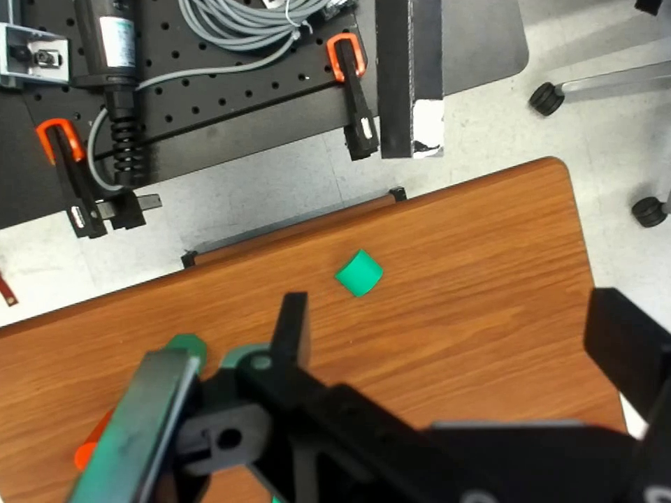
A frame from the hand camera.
more distant: the surface at (77,45) or the surface at (172,253) ... the surface at (172,253)
camera depth of the surface at (487,96) ... 44 inches
farther from viewpoint the surface at (287,222) vs the surface at (347,122) ... the surface at (287,222)
